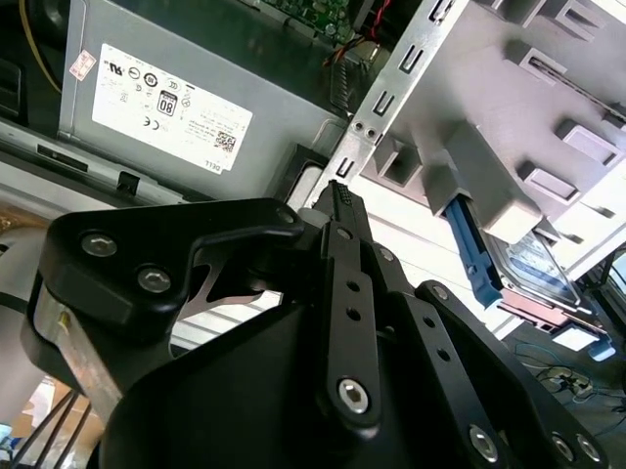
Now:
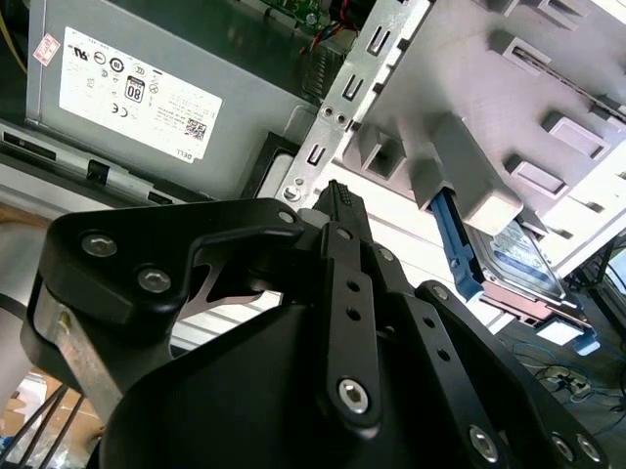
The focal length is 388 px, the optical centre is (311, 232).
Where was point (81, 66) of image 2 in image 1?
[116, 81]
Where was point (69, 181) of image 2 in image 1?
[100, 192]
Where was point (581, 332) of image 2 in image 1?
[596, 338]
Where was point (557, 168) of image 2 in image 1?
[569, 175]
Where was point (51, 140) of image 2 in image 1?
[83, 152]
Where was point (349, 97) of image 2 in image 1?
[380, 112]
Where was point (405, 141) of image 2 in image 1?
[420, 148]
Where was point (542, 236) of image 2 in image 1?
[554, 242]
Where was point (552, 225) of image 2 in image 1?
[563, 230]
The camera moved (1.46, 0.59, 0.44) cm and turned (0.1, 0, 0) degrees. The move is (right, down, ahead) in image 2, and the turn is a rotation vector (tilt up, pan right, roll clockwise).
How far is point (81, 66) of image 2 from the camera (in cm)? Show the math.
Match in image 1: (116, 81)
Lens distortion: small
Without the rotation = (116, 81) rotated by (-0.1, 0, 0) degrees = (116, 82)
Parallax in x = 116 − 81 = 35 px
Pixels from centre = 116 − 311 = -195 px
Depth = (focal length × move right − pixels from centre × move ahead) / parallax = (388 × 1.46 − (-195) × 0.44) / 35 = (566.48 − (-85.8)) / 35 = 652.28 / 35 = 18.6 cm
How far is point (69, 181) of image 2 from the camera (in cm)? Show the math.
Match in image 1: (100, 192)
Lens distortion: small
Without the rotation = (100, 192) rotated by (-0.1, 0, 0) degrees = (100, 193)
Parallax in x = 100 − 69 = 31 px
Pixels from centre = 100 − 311 = -211 px
Depth = (focal length × move right − pixels from centre × move ahead) / parallax = (388 × 1.46 − (-211) × 0.44) / 31 = (566.48 − (-92.84)) / 31 = 659.32 / 31 = 21.3 cm
